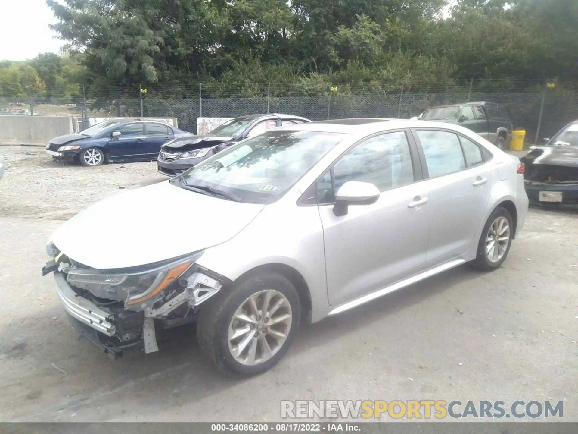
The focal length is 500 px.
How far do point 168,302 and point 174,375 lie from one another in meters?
0.72

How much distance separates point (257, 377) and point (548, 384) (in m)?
1.93

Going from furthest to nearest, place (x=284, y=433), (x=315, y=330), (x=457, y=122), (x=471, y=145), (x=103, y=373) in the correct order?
(x=457, y=122) > (x=471, y=145) > (x=315, y=330) > (x=103, y=373) > (x=284, y=433)

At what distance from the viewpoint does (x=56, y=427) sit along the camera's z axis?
2877mm

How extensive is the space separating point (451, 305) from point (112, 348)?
2962 mm

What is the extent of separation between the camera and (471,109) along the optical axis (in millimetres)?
15180

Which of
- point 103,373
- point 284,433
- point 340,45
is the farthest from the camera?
point 340,45

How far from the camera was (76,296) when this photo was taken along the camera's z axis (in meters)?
3.26

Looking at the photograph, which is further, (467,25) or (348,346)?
(467,25)

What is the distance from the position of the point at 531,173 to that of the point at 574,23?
16.5 metres

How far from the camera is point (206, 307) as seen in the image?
3092 millimetres

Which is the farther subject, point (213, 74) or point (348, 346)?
point (213, 74)

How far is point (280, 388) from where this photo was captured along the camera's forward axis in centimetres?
325

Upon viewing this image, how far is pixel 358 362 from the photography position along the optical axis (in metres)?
3.57

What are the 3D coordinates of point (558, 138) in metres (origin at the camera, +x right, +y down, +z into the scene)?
(5.05, -1.46, 9.37)

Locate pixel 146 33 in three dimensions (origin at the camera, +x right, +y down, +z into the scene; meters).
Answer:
(-6.22, -7.99, 21.84)

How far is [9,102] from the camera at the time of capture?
23125 mm

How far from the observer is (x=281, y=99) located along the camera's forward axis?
2162cm

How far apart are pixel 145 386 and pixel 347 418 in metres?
1.32

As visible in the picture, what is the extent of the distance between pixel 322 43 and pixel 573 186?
66.3 ft

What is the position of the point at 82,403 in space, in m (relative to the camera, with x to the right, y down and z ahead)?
(-1.28, 1.15, 3.10)

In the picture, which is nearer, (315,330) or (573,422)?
(573,422)

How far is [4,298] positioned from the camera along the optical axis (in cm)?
464
